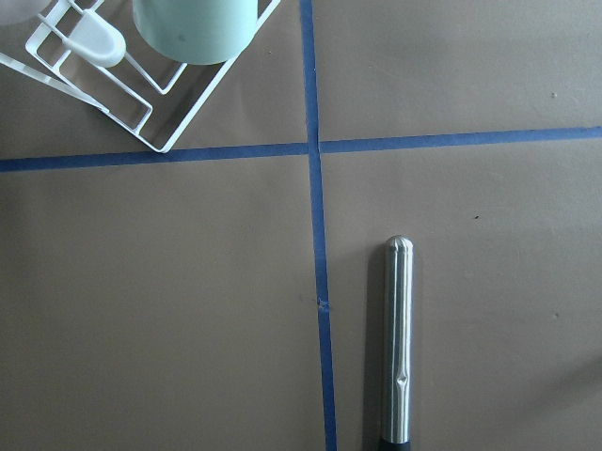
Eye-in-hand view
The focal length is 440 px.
viewer distance to the spot at (395,237)	0.362 m
the spot at (91,247) distance from viewpoint	0.358 m
true distance the spot at (395,237) to the spot at (45,280)	0.290 m
